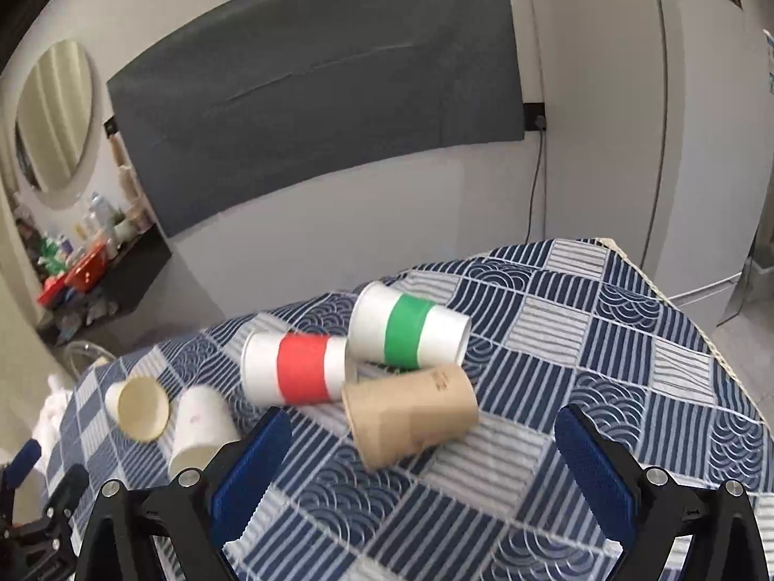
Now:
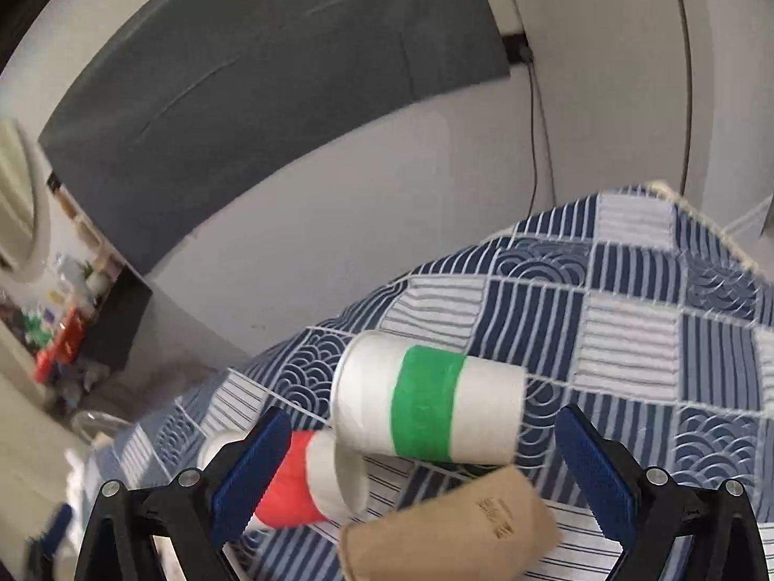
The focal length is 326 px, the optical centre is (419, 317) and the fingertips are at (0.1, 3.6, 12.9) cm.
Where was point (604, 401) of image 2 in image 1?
[522, 357]
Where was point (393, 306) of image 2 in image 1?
[394, 286]
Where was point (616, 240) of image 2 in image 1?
[558, 269]
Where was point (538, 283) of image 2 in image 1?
[494, 285]
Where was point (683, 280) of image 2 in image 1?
[596, 297]
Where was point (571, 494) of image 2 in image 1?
[491, 406]
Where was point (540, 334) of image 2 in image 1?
[489, 315]
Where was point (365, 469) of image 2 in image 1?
[357, 370]
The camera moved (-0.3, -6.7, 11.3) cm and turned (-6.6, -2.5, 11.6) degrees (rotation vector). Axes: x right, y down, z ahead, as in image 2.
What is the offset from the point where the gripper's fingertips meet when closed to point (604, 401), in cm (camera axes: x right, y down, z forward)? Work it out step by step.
In image 1: (522, 357)
Lens distortion: too large to triangulate
Estimated depth: about 16.8 cm
Right of the camera: about 11.1 cm
Down from the camera: about 5.1 cm
From the fingertips = (right, down, depth) - fingertips = (11.1, 5.1, 16.8) - (0.1, 3.6, 12.9) = (11.0, 1.5, 3.9) cm
Would closing now pinch that exact spot? no
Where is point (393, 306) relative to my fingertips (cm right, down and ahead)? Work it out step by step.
In image 1: (394, 286)
Lens distortion: small
Corrected for the turn = (394, 286) rotated by (6.6, 2.5, -11.6) degrees = (398, 252)
Parallax in y = 252 - 306 = -54 px
Pixels from centre = 252 - 317 = -65 px
Depth = (focal length * move down - pixels from centre * move ahead) / parallax = (326 * (-6.7) - (-65) * 11.3) / (-54) = (-2184.2 - (-734.5)) / (-54) = -1449.7 / (-54) = 26.8 cm
Right of the camera = (x - centre x) * depth / focal length = (393 - 419) * 26.8 / 326 = -2.1 cm
Down from the camera = (y - centre y) * depth / focal length = (306 - 317) * 26.8 / 326 = -0.9 cm
From the fingertips = (right, down, depth) - fingertips = (-2.1, -0.9, 26.8) - (0.1, 3.6, 12.9) = (-2.2, -4.5, 13.9) cm
Would closing now pinch that exact spot? no
